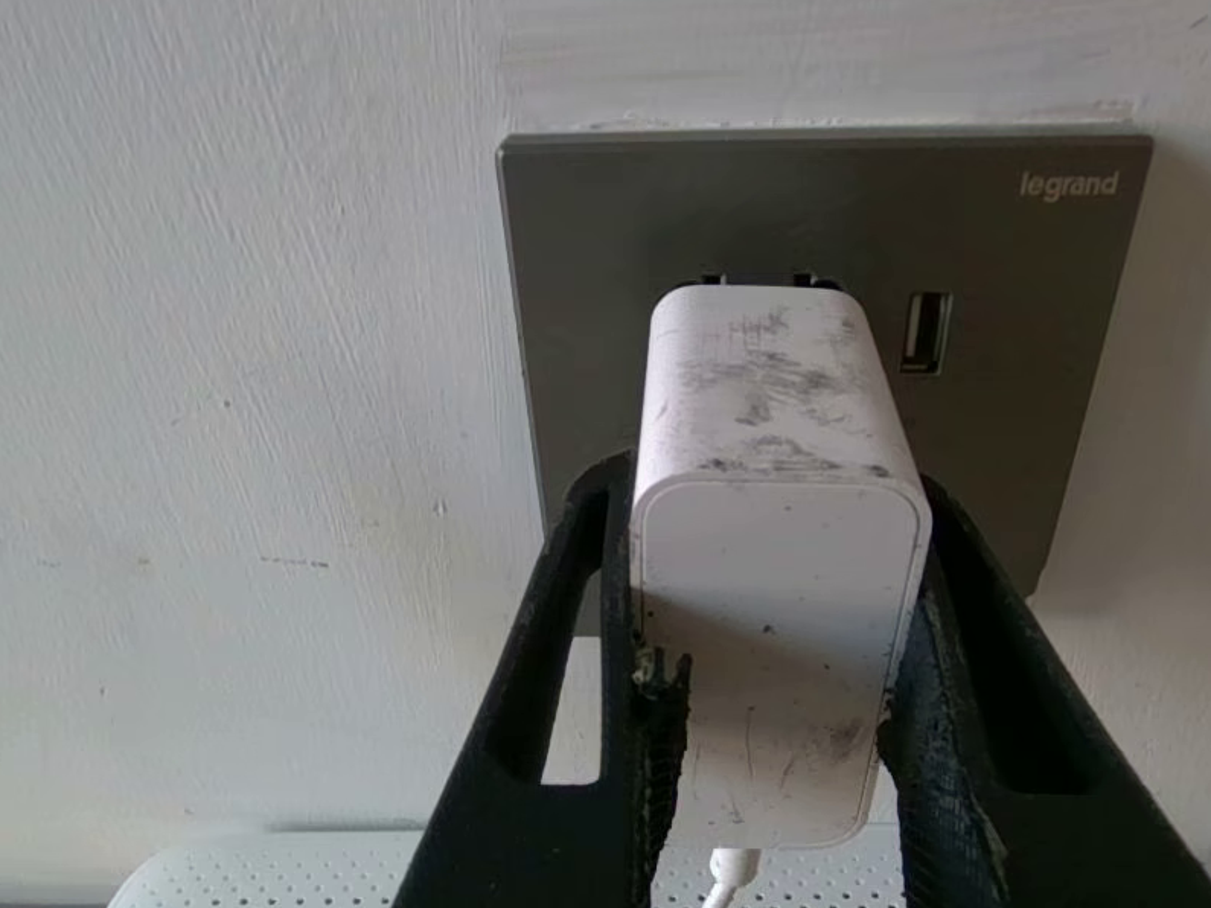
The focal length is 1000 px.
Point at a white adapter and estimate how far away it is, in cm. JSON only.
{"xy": [776, 494], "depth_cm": 9.4}
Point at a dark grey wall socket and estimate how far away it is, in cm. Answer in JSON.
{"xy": [966, 224], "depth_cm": 13.7}
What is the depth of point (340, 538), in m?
0.187
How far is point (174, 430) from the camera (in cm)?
17.5
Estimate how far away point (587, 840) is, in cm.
7.7
